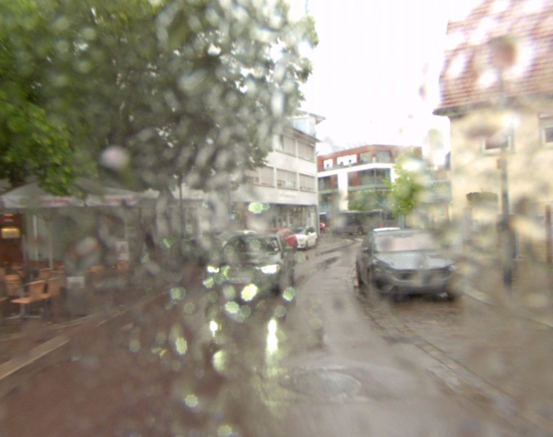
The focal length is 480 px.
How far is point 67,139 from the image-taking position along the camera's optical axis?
28.9ft

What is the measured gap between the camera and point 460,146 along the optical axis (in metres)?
20.3

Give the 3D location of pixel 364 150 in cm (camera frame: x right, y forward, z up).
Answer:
(1236, 7717, 1013)

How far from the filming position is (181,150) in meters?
17.9

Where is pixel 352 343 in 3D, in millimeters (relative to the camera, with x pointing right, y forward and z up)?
(1088, 7657, -1970)

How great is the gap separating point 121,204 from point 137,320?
13.0 feet

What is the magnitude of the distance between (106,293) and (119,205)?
248cm

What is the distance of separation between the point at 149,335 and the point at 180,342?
2.40 feet

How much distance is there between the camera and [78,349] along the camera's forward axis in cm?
666

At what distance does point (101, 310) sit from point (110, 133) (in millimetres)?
6513

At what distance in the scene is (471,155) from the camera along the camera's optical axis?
66.0 feet

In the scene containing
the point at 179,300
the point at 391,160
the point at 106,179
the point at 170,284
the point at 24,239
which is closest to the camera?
the point at 179,300

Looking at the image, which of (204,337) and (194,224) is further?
(194,224)

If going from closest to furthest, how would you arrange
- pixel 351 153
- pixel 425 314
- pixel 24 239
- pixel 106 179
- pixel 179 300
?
pixel 425 314 → pixel 179 300 → pixel 106 179 → pixel 24 239 → pixel 351 153

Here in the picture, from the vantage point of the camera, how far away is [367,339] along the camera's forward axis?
8.03 meters

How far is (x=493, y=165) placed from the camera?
19.8 metres

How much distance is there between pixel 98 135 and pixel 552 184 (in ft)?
52.2

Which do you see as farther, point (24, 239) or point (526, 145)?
point (526, 145)

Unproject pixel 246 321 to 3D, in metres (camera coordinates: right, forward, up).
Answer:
(-0.69, 9.32, -2.03)

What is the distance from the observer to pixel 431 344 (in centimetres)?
768

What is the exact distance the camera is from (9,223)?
1557cm

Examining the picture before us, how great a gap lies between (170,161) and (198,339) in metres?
10.1

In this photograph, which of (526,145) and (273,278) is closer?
(273,278)
